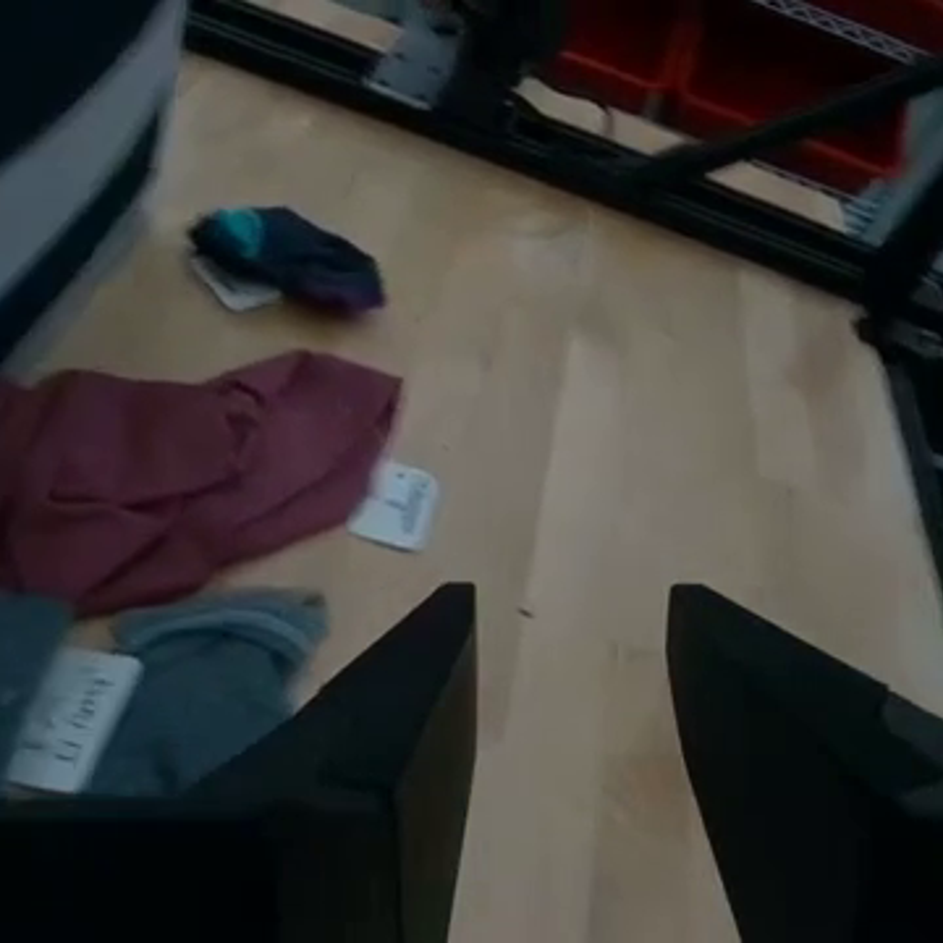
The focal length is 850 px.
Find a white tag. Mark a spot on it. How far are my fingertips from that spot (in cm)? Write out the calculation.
Where the fingertips would meet: pixel (577, 628), depth ≈ 11.0 cm
White tag: pixel (87, 684), depth ≈ 30.1 cm
Ahead = object depth - fingertip depth = 30.1 - 11.0 = 19.1 cm
Right of the fingertips ≈ -15.7 cm
Down from the fingertips ≈ 5.4 cm
Distance = sqrt(ahead^2 + right^2 + down^2) = sqrt(19.1^2 + (-15.7)^2 + 5.4^2) = 25.3 cm
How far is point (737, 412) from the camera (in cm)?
55.3
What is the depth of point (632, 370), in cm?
54.4
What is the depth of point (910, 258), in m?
0.674
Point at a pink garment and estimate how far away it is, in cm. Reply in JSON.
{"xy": [106, 485], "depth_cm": 33.3}
